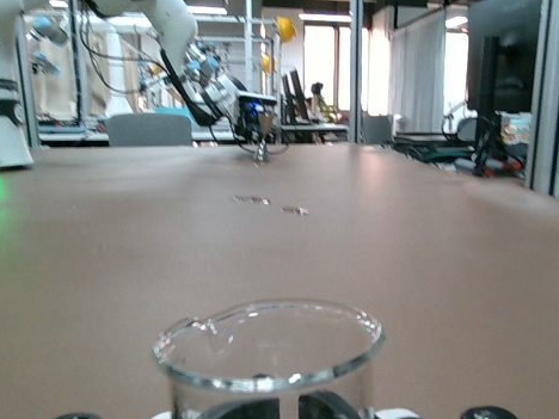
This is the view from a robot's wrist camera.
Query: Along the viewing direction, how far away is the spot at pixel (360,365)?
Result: 12.6cm
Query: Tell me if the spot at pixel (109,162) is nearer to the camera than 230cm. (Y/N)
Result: Y
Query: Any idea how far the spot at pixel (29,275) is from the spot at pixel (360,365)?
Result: 35.2cm
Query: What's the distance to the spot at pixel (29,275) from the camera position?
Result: 39.5cm
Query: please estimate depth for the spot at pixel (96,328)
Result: 29.6cm
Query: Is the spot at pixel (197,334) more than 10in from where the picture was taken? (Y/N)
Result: N
